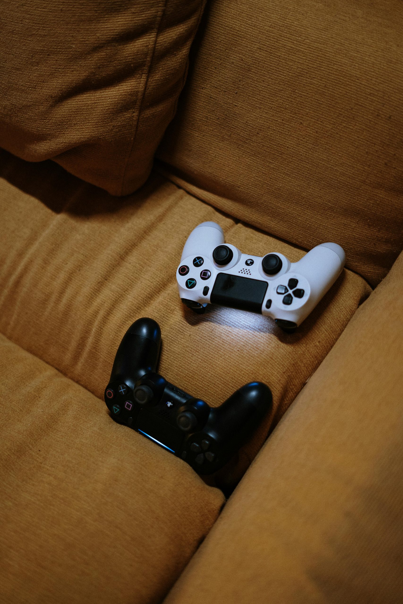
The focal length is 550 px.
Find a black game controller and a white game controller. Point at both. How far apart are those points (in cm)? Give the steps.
Black game controller: pixel (178, 406), depth ≈ 50.8 cm
White game controller: pixel (255, 276), depth ≈ 52.2 cm
Gap across the image ≈ 14.1 cm
Depth gap = 52.2 - 50.8 = 1.4 cm
Total distance = sqrt(gap across the image^2 + depth gap^2) = sqrt(14.1^2 + 1.4^2) = 14.2 cm
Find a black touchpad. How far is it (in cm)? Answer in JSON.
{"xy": [239, 292], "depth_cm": 51.9}
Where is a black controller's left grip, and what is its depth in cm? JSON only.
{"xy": [137, 352], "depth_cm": 52.9}
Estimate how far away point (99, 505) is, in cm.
46.4
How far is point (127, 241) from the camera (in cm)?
59.2
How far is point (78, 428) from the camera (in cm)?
51.4
